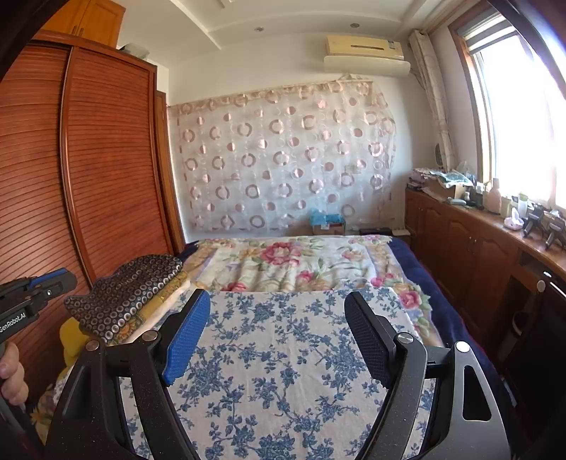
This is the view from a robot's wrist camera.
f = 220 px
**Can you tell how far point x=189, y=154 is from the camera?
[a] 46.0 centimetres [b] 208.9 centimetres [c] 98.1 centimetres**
b

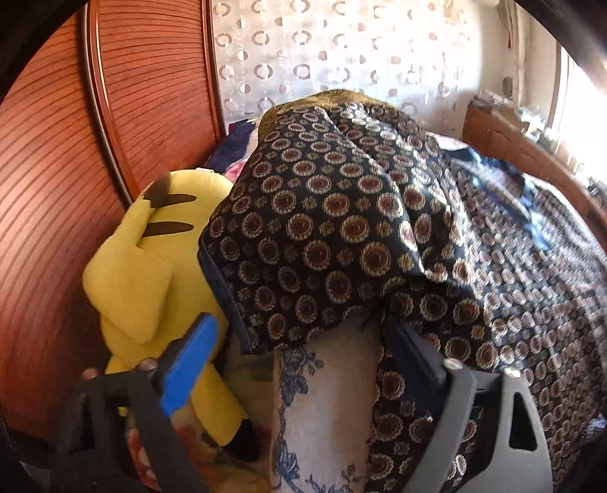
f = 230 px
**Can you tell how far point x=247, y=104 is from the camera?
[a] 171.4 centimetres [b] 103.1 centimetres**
a

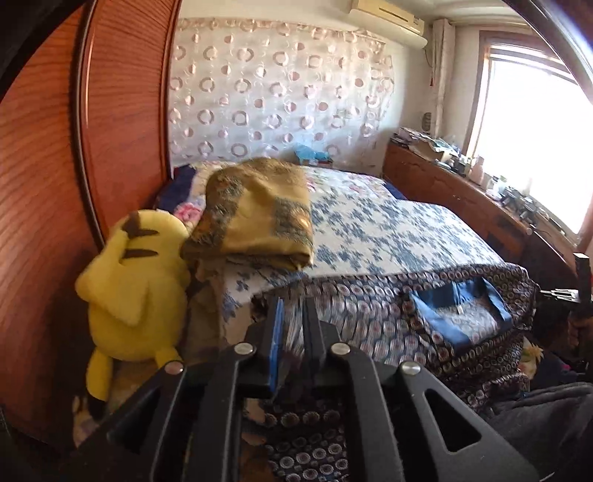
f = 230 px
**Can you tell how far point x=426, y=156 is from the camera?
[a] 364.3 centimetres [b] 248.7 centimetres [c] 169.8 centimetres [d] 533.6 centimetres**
c

